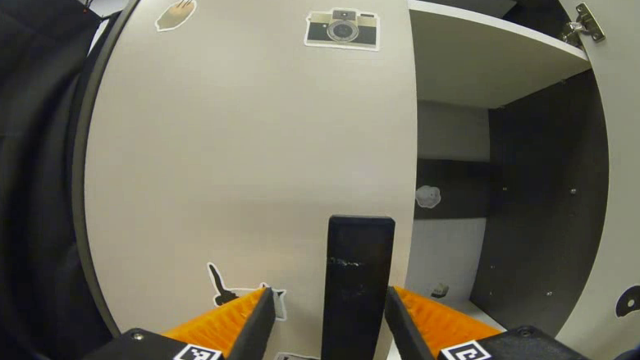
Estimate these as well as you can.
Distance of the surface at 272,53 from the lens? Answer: It's 15.4 cm away.
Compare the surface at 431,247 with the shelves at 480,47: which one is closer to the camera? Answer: The shelves at 480,47 is closer.
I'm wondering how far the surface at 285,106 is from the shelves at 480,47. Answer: Around 22.5 cm.
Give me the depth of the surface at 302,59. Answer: 15.3 cm, roughly.
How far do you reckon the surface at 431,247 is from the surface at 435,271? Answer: Approximately 6.5 cm.
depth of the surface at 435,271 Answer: Roughly 46.3 cm.
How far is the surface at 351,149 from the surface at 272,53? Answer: About 9.0 cm, straight-line.
